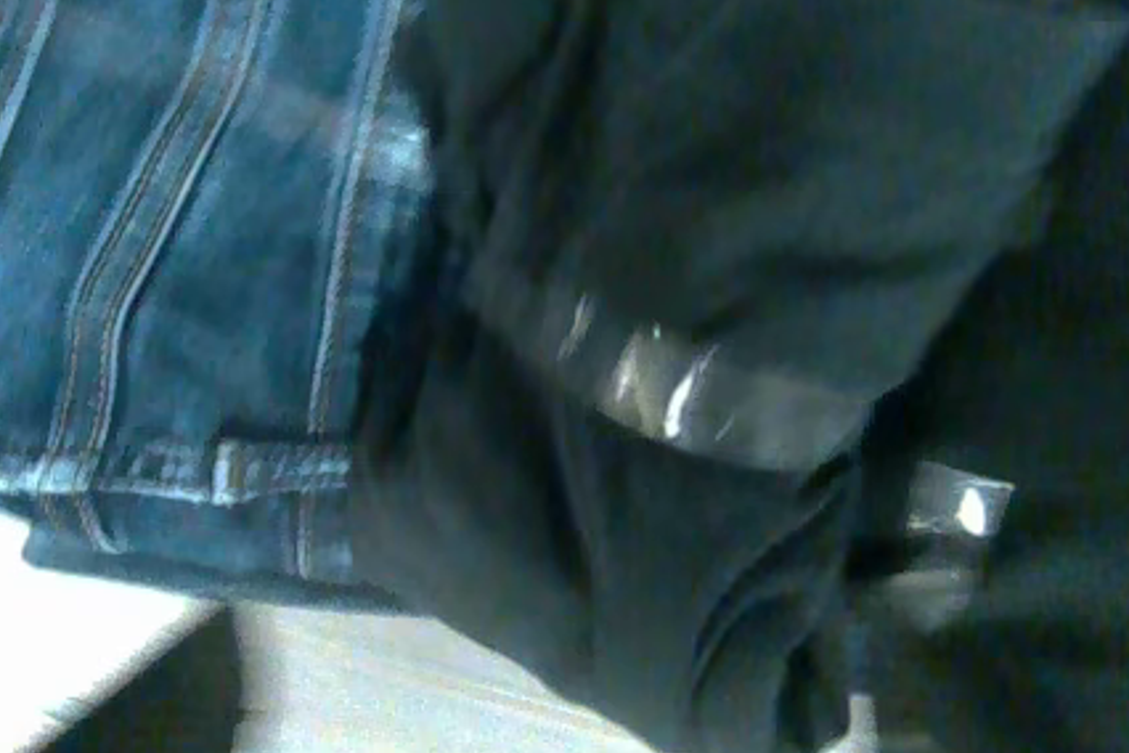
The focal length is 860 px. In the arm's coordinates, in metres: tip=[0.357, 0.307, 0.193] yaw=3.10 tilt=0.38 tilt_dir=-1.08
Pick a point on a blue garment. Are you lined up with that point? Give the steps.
Blue garment: pixel (83, 194)
Going straight down, the gripper lands at: (573, 508)
Offset right in the picture ≈ -0.110 m
Offset up in the picture ≈ 0.053 m
Picture right, in the arm's axes = (cos(yaw), sin(yaw)) = (cos(3.10), sin(3.10)) = (-0.999, 0.042)
Picture up, in the arm's axes = (-sin(yaw), cos(yaw)) = (-0.042, -0.999)
Move = offset right × picture right + offset up × picture up = -0.110 × (-0.999, 0.042) + 0.053 × (-0.042, -0.999) = (0.108, -0.058) m
New position = tip + move = (0.357, 0.307) + (0.108, -0.058) = (0.465, 0.249) m
Length of the move = √(0.108² + (-0.058)²) = 0.123 m
Lined up (within 0.02 m)? 0.123 ≥ 0.02, so no
